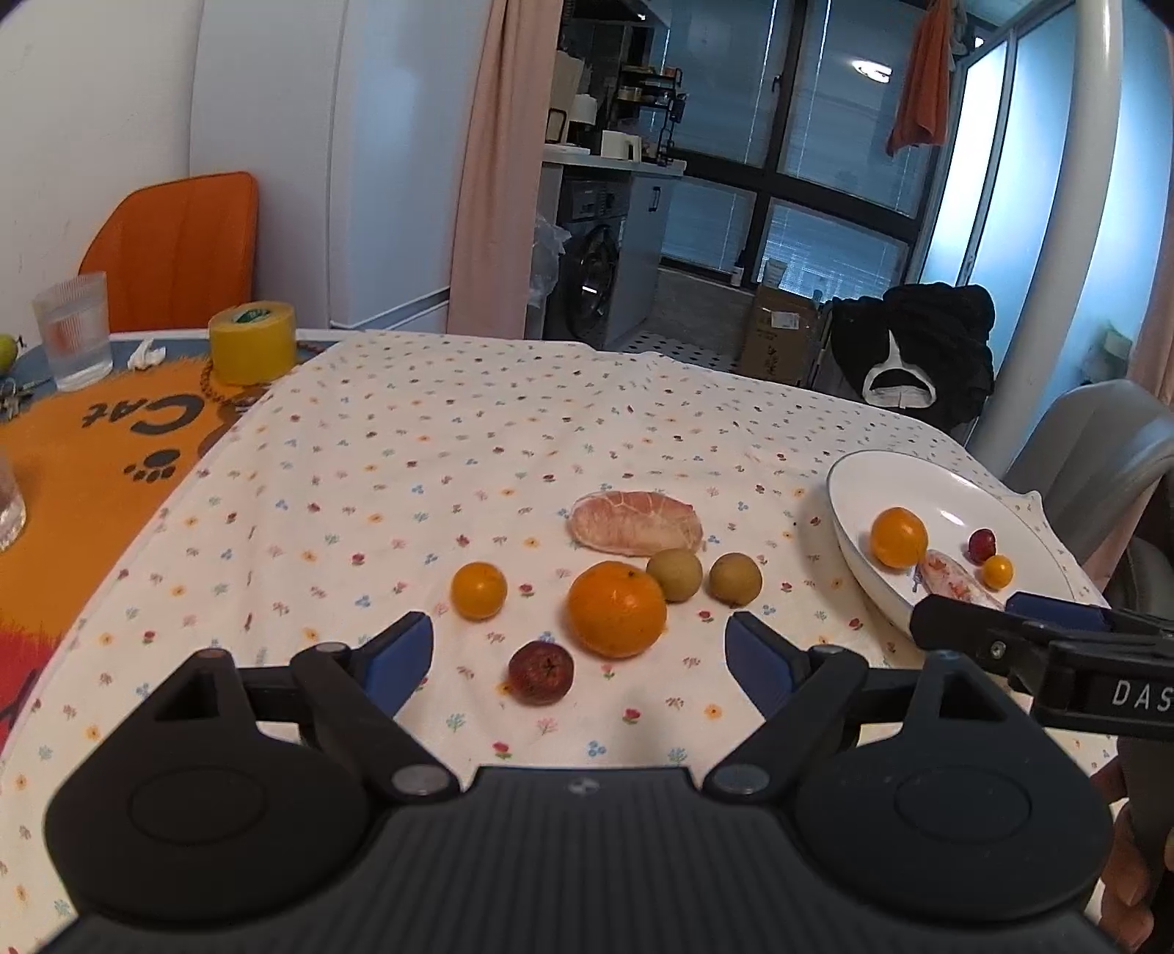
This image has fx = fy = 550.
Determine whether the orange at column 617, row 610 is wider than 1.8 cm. Yep
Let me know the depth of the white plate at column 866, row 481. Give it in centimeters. 34.4 cm
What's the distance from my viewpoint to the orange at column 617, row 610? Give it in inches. 8.7 in
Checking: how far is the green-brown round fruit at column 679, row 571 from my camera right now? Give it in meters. 0.258 m
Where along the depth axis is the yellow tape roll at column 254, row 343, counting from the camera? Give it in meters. 0.375 m
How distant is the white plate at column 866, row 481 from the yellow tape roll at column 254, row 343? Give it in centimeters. 47.7 cm
